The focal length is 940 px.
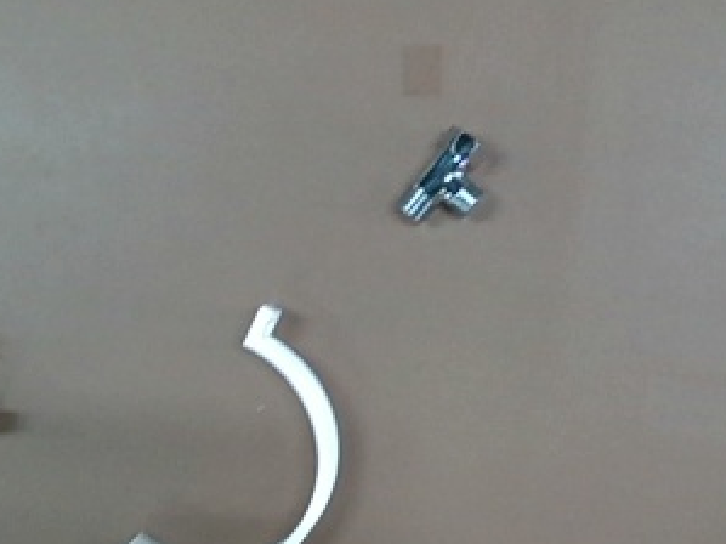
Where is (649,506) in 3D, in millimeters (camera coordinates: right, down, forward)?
(174, 142, 547)

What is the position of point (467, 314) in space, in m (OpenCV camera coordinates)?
(0.063, 0.026, 0.564)

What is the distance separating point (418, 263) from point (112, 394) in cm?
20.7

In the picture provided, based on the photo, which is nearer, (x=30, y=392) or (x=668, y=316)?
(x=668, y=316)

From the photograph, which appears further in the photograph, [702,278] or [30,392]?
[30,392]

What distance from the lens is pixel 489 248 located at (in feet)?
1.84

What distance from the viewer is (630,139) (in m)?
0.55

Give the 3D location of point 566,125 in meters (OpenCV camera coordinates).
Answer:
(0.121, -0.086, 0.556)

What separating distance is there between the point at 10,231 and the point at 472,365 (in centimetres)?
29.5

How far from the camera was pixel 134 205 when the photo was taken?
0.59m

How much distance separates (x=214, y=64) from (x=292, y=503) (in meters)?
0.27

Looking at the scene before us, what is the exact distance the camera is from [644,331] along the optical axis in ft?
1.80

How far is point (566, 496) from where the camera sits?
55.5 centimetres

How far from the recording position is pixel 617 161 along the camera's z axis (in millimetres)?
551

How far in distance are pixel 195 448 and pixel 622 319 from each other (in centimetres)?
27.3

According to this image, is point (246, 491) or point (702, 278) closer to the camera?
point (702, 278)

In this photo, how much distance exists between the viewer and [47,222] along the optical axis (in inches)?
23.71

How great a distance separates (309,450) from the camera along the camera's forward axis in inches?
22.74

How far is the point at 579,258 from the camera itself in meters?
0.55

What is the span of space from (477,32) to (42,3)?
26.2 cm

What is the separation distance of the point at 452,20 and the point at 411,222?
0.12 metres
